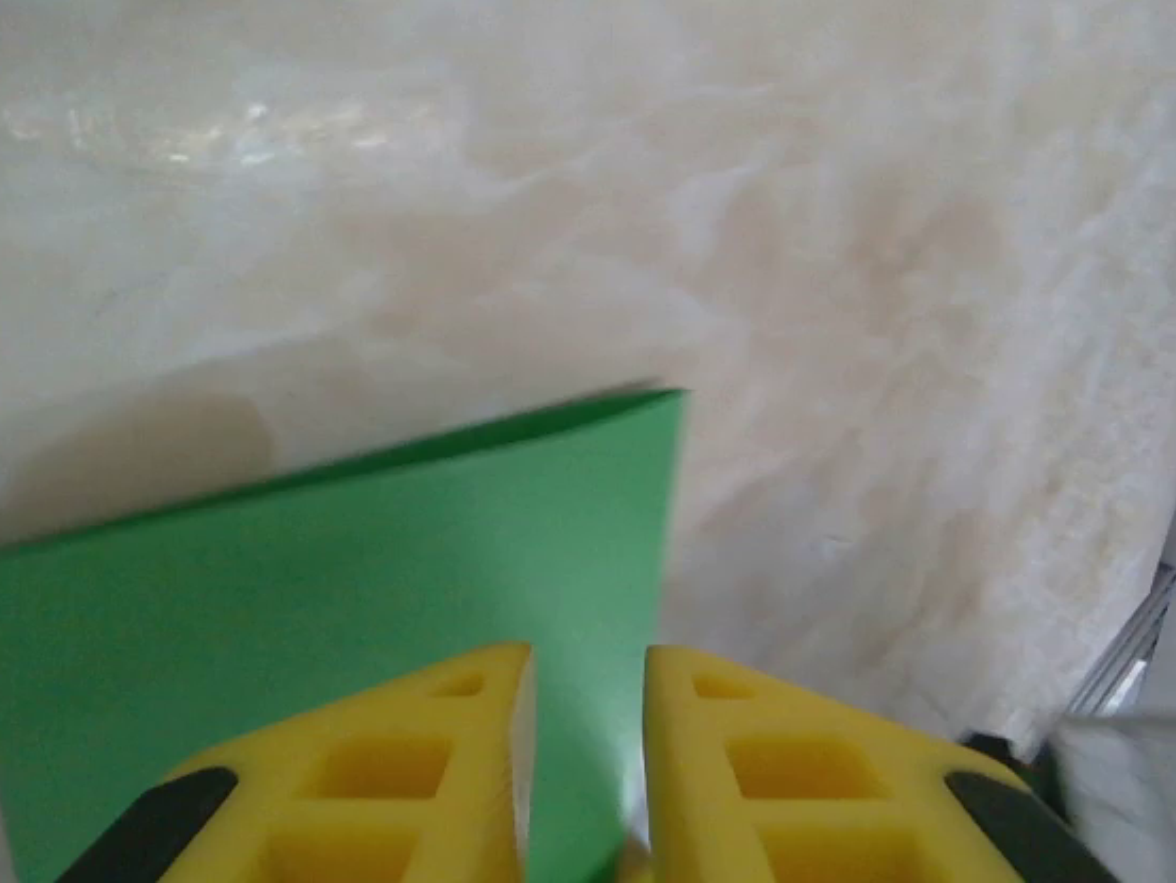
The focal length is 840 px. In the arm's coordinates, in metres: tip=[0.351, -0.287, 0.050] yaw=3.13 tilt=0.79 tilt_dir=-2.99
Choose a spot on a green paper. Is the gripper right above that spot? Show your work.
Green paper: pixel (300, 596)
Where the gripper would land: (430, 574)
Error right in the image ≈ -0.018 m
Error up in the image ≈ 0.004 m
Image right, in the arm's axes = (cos(yaw), sin(yaw)) = (cos(3.13), sin(3.13)) = (-1.000, 0.012)
Image up, in the arm's axes = (-sin(yaw), cos(yaw)) = (-0.012, -1.000)
Move = error right × image right + error up × image up = -0.018 × (-1.000, 0.012) + 0.004 × (-0.012, -1.000) = (0.018, -0.004) m
New position = tip + move = (0.351, -0.287) + (0.018, -0.004) = (0.369, -0.291) m
Length of the move = √(0.018² + (-0.004)²) = 0.018 m
Lined up (within 0.02 m)? 0.018 < 0.02, so yes
